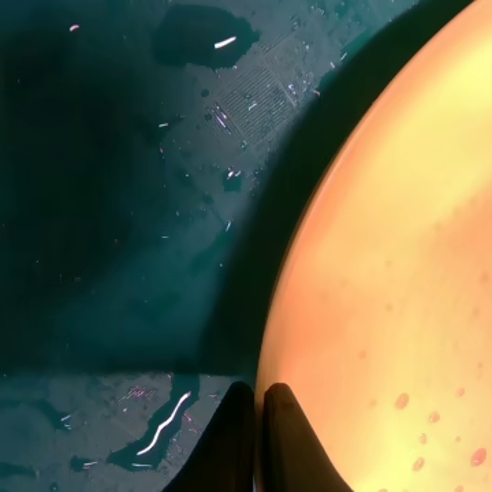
Can you confirm whether the wet tray at [25, 178] is to the right of the gripper? (Y/N) N
Relative to the plate at [462, 234], is the wet tray at [25, 178] on the left or the right in the image? left
